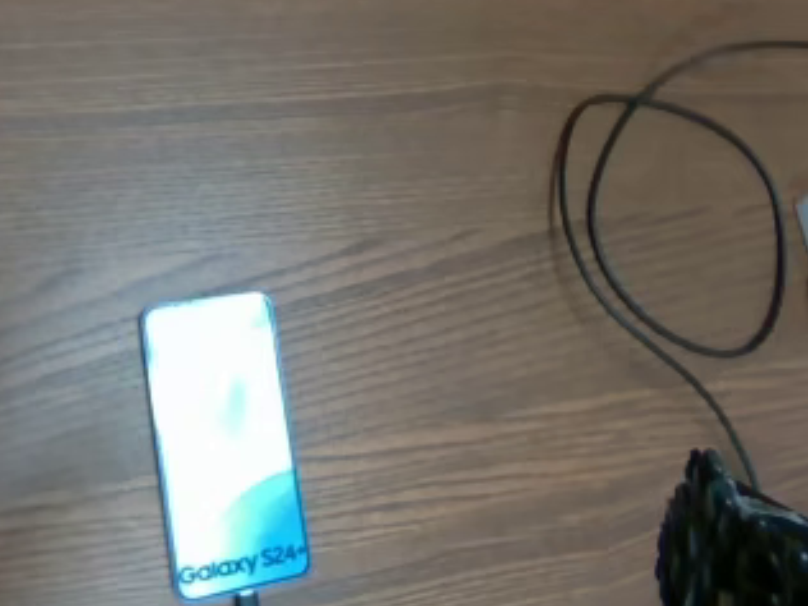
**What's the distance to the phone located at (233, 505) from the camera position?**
45.8 centimetres.

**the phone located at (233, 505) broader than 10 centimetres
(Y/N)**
N.

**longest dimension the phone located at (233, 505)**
15.9 centimetres.

